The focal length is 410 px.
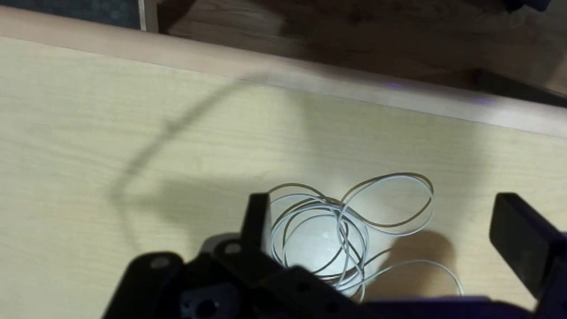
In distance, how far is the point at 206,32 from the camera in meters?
1.24

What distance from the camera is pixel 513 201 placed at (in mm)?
145

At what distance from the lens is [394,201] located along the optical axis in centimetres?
44.2

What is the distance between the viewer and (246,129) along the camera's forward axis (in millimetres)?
435

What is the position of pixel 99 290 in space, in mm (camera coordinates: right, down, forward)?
(-234, 168, 537)

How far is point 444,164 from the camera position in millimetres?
422

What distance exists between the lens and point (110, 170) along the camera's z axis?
475 millimetres

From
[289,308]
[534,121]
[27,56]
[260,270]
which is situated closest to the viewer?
[289,308]

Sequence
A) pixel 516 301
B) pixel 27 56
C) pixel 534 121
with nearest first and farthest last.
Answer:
pixel 534 121 → pixel 27 56 → pixel 516 301

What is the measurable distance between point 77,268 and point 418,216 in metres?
0.42

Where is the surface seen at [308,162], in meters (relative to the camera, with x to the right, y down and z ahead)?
(0.027, 0.003, 0.439)

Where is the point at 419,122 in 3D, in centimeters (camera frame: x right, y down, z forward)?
(13.8, -3.7, 40.9)

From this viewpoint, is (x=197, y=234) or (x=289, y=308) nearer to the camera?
(x=289, y=308)

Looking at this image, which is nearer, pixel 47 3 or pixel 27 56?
pixel 27 56

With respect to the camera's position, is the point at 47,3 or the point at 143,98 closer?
the point at 143,98

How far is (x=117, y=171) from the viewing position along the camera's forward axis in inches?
18.68

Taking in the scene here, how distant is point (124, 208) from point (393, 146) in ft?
1.03

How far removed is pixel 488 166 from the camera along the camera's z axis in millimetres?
417

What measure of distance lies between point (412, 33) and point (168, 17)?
707 millimetres

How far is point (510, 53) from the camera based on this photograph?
1.13 meters

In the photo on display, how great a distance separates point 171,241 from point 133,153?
114 mm

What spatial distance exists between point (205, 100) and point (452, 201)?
11.20 inches

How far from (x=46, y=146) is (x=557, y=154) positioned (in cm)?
54.7
